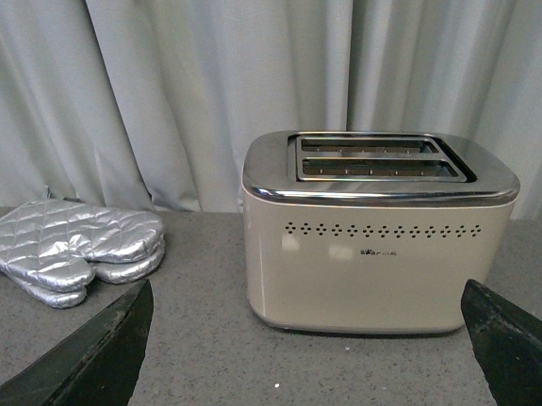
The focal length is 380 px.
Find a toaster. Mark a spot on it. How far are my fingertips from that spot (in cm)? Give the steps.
Where the fingertips would meet: pixel (298, 289), depth ~ 10.0 cm
Toaster: pixel (372, 226), depth ~ 31.9 cm
Ahead = object depth - fingertip depth = 31.9 - 10.0 = 21.9 cm
Right of the fingertips ~ 8.0 cm
Down from the fingertips ~ -0.4 cm
Total distance = sqrt(ahead**2 + right**2 + down**2) = sqrt(21.9**2 + 8.0**2 + (-0.4)**2) = 23.3 cm
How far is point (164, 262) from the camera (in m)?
0.513
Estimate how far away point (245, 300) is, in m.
0.448
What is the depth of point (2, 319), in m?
0.431
